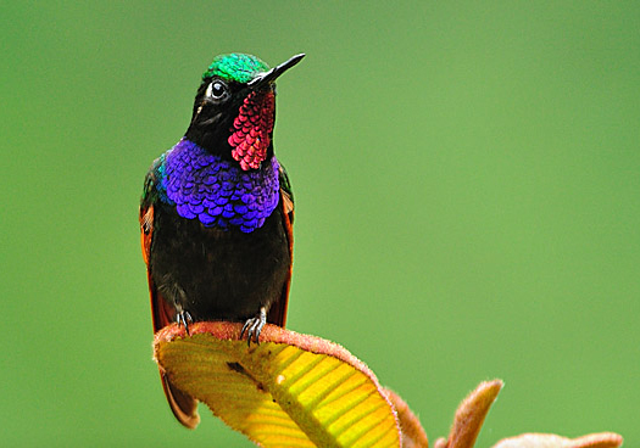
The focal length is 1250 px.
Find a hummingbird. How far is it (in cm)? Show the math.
Pixel: (220, 214)
Endpoints: (190, 426), (241, 54)
Size in the image = sqrt((241 - 190)**2 + (426 - 54)**2) = 375 px
True size ~ 8.6 cm
Depth = focal length * true size / size in the image = 1250 * 8.6 / 375 = 28.7 cm
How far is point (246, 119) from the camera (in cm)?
27.4
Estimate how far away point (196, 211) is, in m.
0.282
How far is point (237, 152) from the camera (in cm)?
27.7
